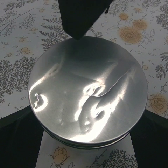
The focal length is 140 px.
What is the lateral distance, with direction, from the gripper tips to the silver lid @ (88, 91)?
=> 0.2 centimetres to the right
In this picture, how far from the camera is the silver lid @ (88, 91)?
=> 9.0 centimetres
